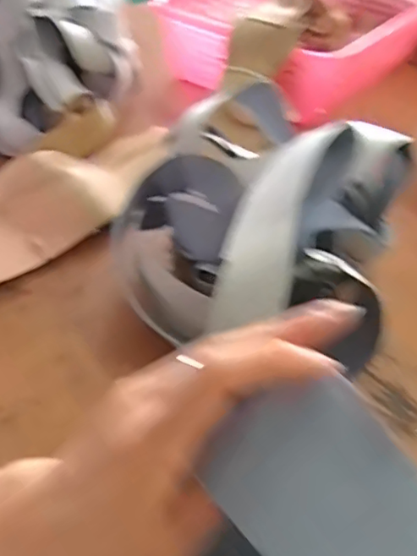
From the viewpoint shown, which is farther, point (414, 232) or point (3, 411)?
point (414, 232)

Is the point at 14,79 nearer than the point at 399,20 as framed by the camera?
Yes

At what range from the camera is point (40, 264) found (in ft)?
1.924

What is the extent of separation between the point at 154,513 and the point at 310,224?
13.05 inches

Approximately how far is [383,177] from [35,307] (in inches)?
14.11

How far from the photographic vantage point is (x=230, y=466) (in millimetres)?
208

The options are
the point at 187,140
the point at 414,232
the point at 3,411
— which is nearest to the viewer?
the point at 3,411

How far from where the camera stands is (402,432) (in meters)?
0.483

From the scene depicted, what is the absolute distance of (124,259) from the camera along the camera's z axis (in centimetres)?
58.0

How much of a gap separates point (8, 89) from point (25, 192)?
21.1 cm

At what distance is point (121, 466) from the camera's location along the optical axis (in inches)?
8.03

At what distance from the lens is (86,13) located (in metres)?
0.702

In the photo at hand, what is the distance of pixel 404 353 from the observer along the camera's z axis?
0.534 m

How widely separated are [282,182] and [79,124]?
336 mm

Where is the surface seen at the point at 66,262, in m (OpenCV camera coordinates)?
(-0.158, -0.017, 0.586)

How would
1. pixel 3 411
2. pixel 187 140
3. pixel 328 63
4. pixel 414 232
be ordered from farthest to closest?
pixel 328 63, pixel 414 232, pixel 187 140, pixel 3 411

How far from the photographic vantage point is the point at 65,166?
0.606 meters

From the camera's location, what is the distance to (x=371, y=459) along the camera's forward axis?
0.690 ft

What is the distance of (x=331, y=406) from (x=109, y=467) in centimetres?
8.9

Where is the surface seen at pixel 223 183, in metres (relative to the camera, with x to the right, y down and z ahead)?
(0.011, -0.083, 0.498)

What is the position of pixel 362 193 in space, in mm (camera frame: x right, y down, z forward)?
(140, -77, 540)

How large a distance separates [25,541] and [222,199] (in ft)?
1.121
